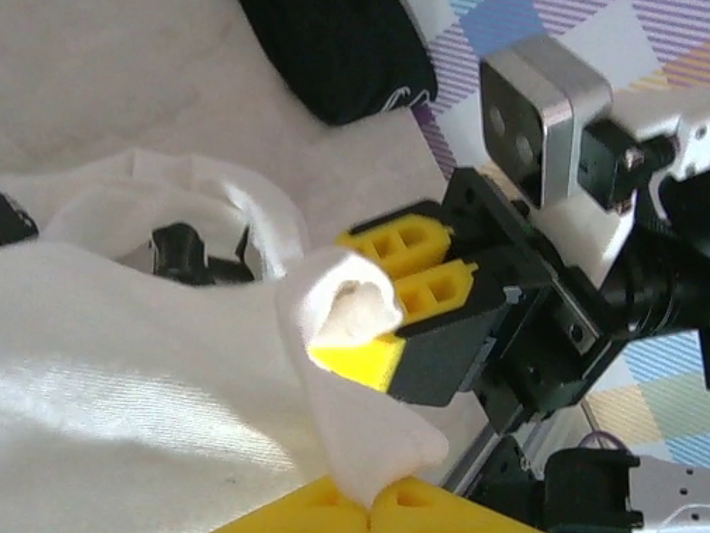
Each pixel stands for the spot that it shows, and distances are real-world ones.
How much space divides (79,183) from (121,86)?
0.413ft

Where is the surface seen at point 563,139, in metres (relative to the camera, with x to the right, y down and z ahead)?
(0.061, -0.037, 0.163)

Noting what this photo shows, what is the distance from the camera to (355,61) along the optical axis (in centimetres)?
55.7

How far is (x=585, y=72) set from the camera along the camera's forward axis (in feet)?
0.534

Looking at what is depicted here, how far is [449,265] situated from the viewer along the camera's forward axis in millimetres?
193

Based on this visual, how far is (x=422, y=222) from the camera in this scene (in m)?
0.209

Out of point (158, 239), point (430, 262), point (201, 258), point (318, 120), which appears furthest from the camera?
point (318, 120)

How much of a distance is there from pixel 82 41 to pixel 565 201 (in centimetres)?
35.9

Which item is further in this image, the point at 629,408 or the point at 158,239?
the point at 629,408

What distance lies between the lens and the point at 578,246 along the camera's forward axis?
195 mm

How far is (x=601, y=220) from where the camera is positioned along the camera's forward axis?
7.22 inches

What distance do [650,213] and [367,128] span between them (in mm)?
415

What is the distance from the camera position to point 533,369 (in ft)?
0.657

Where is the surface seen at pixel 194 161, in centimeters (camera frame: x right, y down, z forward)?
(-10.8, -7.1, 37.9)

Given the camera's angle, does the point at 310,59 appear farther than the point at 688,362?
No

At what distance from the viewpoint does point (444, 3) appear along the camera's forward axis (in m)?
0.707

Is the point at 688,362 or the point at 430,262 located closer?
the point at 430,262

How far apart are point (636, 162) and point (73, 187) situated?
277 mm

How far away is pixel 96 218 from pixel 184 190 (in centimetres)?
7.6

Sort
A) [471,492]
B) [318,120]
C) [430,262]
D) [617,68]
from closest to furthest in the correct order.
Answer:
[430,262]
[471,492]
[318,120]
[617,68]

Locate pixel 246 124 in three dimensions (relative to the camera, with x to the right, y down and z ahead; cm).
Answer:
(-9.3, -12.1, 48.0)

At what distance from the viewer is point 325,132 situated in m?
0.554

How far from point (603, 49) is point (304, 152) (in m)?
0.369
